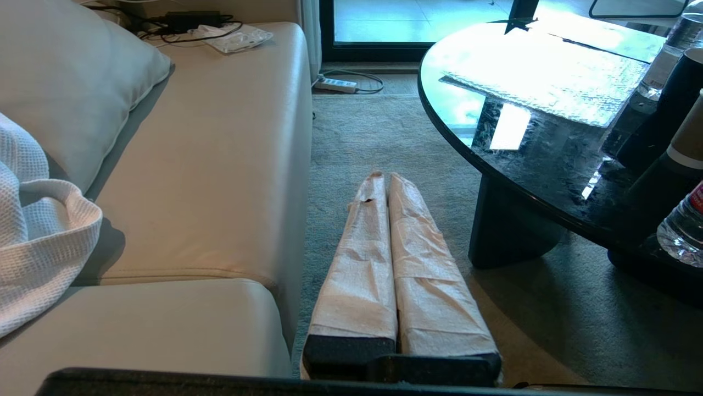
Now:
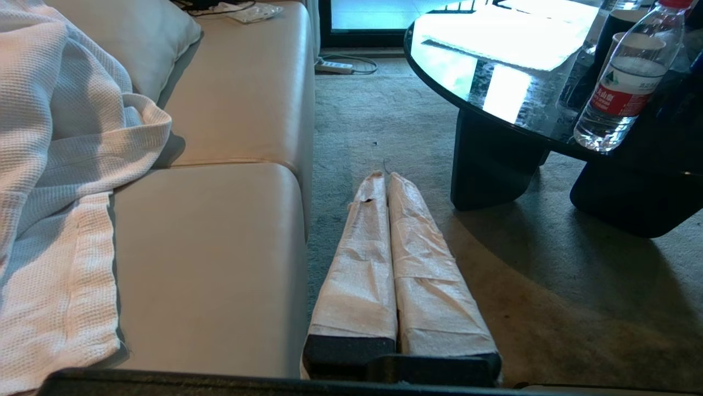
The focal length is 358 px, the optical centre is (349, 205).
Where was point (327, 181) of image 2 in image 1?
[325, 228]
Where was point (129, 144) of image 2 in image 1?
[29, 265]
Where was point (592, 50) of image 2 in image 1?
[653, 95]
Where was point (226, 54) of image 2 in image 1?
[198, 98]
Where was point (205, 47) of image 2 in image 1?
[174, 85]
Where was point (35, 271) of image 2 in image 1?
out of view
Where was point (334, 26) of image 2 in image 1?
[337, 38]
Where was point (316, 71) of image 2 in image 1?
[316, 89]
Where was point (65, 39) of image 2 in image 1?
out of view
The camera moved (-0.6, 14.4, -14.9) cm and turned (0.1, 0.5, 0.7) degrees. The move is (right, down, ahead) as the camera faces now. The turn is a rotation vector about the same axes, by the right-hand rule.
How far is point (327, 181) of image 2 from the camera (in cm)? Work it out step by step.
In image 1: (325, 228)
Lens distortion: small
Corrected for the turn = (325, 228) rotated by (-0.1, -0.5, -0.7) degrees = (322, 229)
Disparity in y = 229 - 181 = 48 px
Pixels from centre = 229 - 205 = 24 px
Depth = (focal length · move down - pixels from centre · move ahead) / disparity = (358 · 14.4 - 24 · (-14.9)) / 48 = (5155.2 - (-357.6)) / 48 = 5512.8 / 48 = 114.9 cm
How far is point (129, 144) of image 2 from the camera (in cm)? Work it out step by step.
In image 1: (29, 265)
Lens distortion: small
Corrected for the turn = (29, 265) rotated by (-0.1, -0.5, -0.7) degrees = (24, 270)
Disparity in y = 270 - 144 = 126 px
Pixels from centre = 270 - 205 = 65 px
Depth = (focal length · move down - pixels from centre · move ahead) / disparity = (358 · 14.4 - 65 · (-14.9)) / 126 = (5155.2 - (-968.5)) / 126 = 6123.7 / 126 = 48.6 cm
